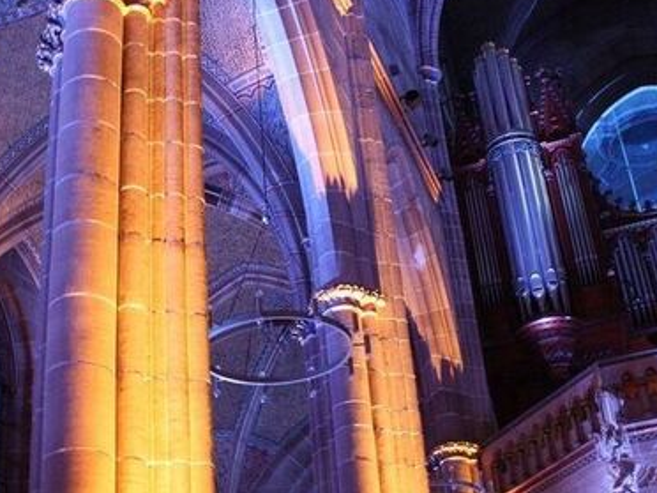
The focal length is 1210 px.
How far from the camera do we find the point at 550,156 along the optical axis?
1993cm

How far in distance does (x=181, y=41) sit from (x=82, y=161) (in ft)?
4.70

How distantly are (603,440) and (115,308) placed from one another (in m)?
7.40

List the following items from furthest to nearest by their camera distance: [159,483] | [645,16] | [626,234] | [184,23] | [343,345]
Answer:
[645,16], [626,234], [343,345], [184,23], [159,483]

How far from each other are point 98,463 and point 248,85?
9.40m

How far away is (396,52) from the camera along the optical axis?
1792 centimetres

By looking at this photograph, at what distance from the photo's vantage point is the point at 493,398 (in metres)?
17.7

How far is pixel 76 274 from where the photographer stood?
22.0ft

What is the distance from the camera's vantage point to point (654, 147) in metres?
23.9

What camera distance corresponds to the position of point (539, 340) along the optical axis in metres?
17.5

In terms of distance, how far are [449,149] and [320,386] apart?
9453 mm

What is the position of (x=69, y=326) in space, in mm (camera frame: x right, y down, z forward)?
(-1401, 431, 6524)

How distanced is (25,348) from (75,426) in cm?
1302

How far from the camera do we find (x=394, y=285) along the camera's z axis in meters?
11.8

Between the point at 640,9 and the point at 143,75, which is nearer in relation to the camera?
the point at 143,75

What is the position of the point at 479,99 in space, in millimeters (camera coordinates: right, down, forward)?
(2566, -2495, 20681)

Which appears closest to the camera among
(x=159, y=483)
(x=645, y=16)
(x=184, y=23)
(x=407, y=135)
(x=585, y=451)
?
(x=159, y=483)

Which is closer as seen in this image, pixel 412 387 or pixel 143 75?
pixel 143 75

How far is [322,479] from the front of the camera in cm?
1185

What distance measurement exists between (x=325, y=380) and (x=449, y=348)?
4.67m

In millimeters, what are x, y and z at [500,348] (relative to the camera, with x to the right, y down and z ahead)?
(2531, 1507, 17941)

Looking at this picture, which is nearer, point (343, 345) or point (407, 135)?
point (343, 345)

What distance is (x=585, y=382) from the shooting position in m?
13.6
